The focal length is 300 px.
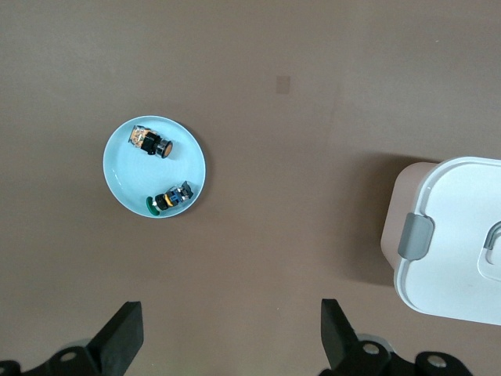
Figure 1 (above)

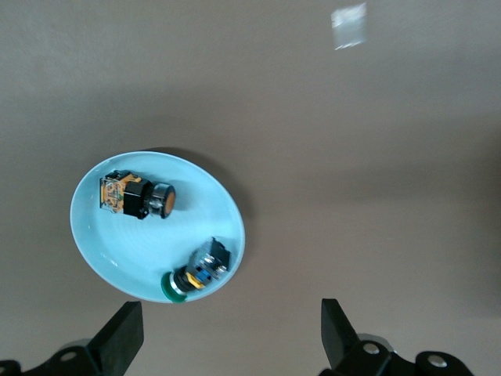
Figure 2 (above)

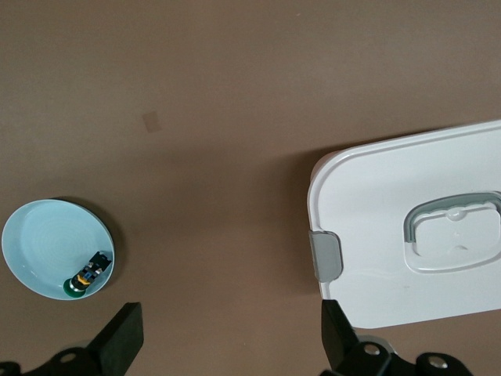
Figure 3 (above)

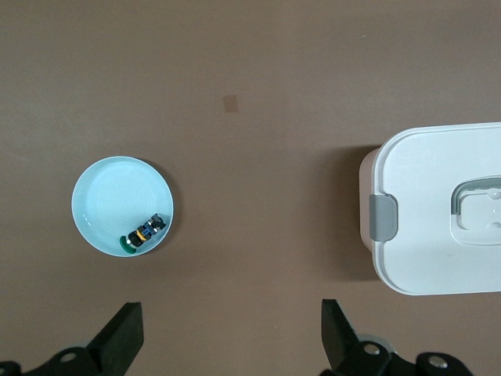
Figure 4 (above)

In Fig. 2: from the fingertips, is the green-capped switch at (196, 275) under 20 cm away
yep
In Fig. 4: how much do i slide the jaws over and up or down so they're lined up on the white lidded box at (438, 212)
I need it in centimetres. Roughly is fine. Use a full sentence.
The alignment correction needed for the white lidded box at (438, 212) in the tool frame is 26 cm right and 1 cm up.
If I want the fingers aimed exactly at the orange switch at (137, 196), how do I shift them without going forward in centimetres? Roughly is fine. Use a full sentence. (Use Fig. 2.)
Before approaching the orange switch at (137, 196), the arm must first move 10 cm left and 5 cm up.
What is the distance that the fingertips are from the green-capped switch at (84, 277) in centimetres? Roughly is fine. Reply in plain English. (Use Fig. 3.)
Straight-line range from the fingertips to the green-capped switch at (84, 277): 43 cm.
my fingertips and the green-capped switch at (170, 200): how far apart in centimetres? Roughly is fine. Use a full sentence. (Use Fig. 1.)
The distance from the fingertips to the green-capped switch at (170, 200) is 39 cm.
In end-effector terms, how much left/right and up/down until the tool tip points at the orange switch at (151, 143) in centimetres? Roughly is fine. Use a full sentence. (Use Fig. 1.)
Pointing the fingers straight at the orange switch at (151, 143) calls for a shift of 16 cm left and 11 cm up.
